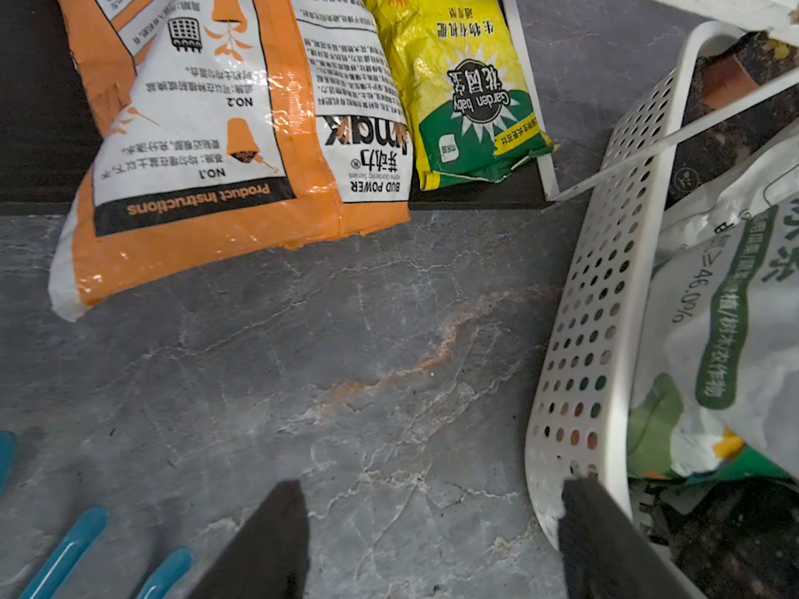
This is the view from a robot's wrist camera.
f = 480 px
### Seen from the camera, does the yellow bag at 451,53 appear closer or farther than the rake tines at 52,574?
farther

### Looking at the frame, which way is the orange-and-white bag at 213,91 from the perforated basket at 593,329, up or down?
up

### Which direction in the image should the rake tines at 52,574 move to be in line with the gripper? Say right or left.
right

